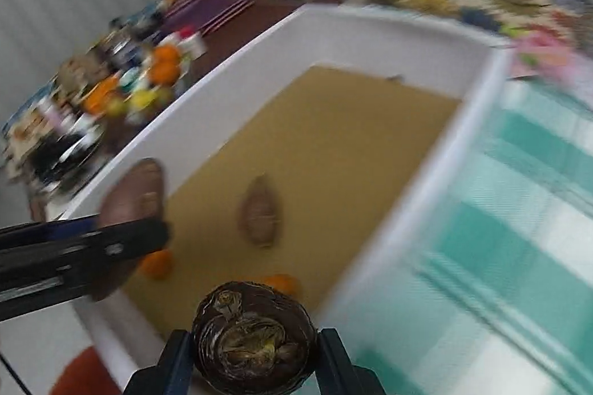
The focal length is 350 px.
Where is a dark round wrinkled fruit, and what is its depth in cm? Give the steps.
Location: (253, 347)
Opposite edges: (193, 344), (316, 338)
Apparent size = sqrt((316 - 193)**2 + (344 - 338)**2) = 123 px
Physical size ~ 4.1 cm
Depth = focal length * physical size / apparent size = 350 * 4.1 / 123 = 11.7 cm
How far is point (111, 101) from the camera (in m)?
0.688
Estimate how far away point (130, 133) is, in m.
0.738
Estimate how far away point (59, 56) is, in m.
2.124
